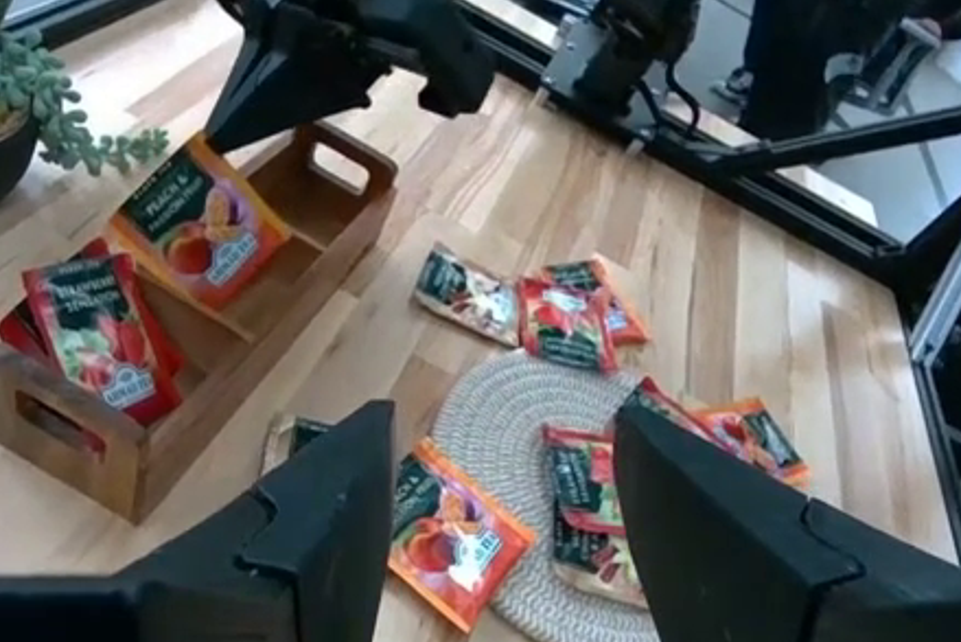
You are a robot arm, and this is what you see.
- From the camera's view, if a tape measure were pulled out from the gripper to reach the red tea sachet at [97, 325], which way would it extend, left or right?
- Left.
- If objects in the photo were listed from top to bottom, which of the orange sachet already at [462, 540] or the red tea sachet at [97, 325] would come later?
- The orange sachet already.
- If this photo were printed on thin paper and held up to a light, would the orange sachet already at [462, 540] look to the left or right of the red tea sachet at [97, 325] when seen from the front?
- Right.
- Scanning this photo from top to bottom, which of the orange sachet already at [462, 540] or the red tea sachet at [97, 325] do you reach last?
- The orange sachet already.
